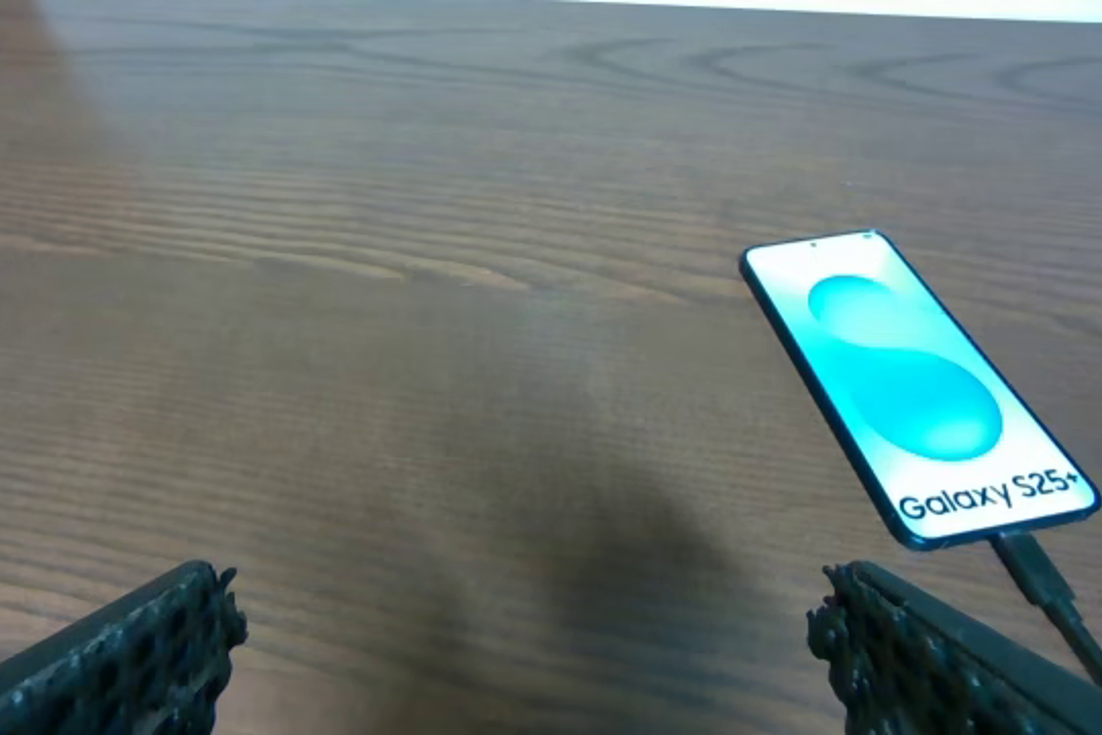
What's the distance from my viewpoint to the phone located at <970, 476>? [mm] about 236 millimetres
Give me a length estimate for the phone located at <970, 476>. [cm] about 15.7 centimetres
